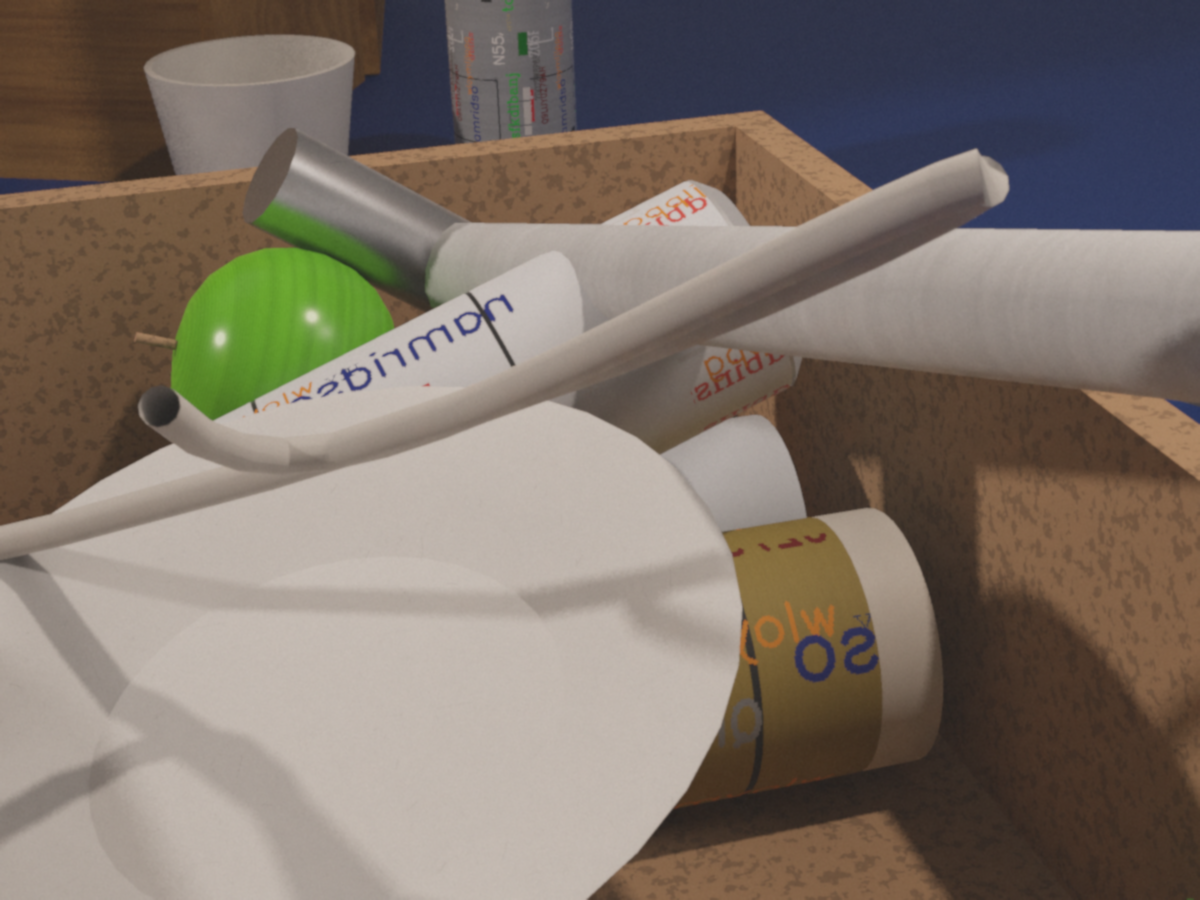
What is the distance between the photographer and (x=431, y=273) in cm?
49.4

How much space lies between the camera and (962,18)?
47.45 inches

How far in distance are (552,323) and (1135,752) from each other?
0.150 meters

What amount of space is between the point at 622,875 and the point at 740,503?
0.105 m

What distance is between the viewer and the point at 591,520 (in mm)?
383

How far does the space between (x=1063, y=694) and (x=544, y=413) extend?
0.418ft

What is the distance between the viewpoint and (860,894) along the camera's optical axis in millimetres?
431

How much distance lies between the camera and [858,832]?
452 mm

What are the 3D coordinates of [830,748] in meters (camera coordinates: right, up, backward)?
(0.053, -0.068, -0.444)

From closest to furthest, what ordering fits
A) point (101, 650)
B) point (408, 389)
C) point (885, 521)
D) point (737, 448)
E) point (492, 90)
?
point (101, 650) → point (408, 389) → point (885, 521) → point (737, 448) → point (492, 90)

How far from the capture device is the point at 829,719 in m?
0.439

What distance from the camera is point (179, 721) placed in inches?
14.72

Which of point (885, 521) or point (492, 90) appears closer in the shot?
point (885, 521)

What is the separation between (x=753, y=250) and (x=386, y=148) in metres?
0.745

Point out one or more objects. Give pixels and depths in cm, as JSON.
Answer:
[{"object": "hammer", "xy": [882, 316], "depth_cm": 32.8}]

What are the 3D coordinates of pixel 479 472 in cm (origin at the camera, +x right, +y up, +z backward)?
(-2.5, -0.5, -40.1)

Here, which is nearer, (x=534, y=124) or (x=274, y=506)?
(x=274, y=506)

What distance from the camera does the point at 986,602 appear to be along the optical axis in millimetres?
449
